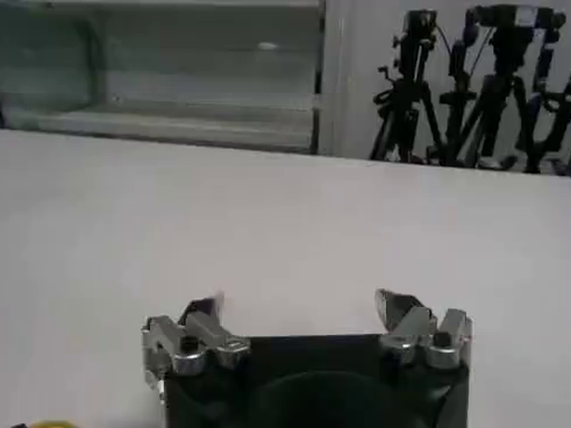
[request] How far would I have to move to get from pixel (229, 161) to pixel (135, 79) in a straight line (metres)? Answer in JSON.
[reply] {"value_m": 1.116}
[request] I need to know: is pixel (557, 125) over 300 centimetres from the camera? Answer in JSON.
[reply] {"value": false}
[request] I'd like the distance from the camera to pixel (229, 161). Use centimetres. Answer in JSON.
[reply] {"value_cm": 61.7}
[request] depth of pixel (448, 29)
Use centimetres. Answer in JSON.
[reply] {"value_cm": 136.2}
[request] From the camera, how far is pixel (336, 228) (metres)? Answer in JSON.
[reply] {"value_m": 0.393}
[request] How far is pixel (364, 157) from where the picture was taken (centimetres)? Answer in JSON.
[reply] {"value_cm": 151.8}
